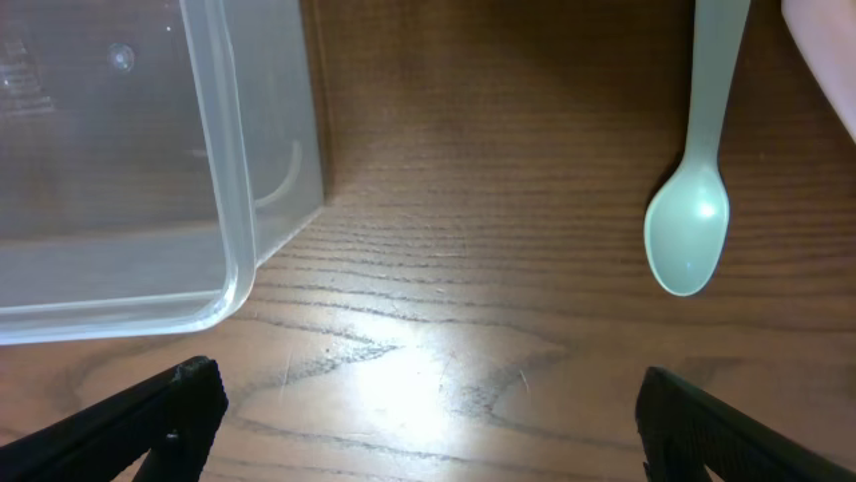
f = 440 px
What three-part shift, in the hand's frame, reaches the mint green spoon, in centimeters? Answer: Right by 11.0 cm; up by 0.7 cm; forward by 9.8 cm
